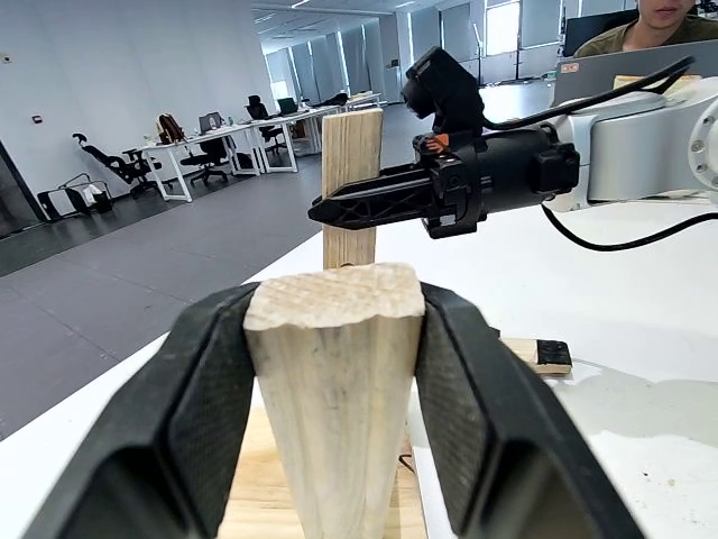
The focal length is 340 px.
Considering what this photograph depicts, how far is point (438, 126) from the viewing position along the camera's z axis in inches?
8.31

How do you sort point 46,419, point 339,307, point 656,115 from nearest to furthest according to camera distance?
point 339,307
point 656,115
point 46,419

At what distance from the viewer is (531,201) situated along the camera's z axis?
0.219 metres

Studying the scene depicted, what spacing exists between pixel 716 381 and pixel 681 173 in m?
0.190

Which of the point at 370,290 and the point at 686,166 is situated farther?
the point at 686,166

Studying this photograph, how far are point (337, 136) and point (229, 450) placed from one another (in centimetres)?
19.1

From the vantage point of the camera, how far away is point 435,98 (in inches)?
7.82

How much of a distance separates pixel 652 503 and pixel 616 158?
0.213m

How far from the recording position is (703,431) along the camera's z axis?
0.240m

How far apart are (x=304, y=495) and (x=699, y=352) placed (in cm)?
37.9

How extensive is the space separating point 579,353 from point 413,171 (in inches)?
9.77

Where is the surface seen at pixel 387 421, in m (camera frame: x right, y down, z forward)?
(0.009, 0.038, 0.093)

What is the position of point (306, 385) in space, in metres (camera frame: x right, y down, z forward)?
(-0.012, 0.026, 0.084)

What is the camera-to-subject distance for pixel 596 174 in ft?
0.686

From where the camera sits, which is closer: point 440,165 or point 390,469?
point 390,469

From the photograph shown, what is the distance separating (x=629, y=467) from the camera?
0.230 metres

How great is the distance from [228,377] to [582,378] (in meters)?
0.328

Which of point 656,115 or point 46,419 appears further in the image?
point 46,419

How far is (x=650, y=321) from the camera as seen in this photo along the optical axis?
1.130 feet

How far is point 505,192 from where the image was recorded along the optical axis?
20.9 centimetres

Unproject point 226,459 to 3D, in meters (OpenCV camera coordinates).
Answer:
(-0.027, 0.037, 0.070)

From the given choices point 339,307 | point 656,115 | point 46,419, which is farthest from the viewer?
point 46,419

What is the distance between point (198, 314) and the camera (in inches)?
2.90
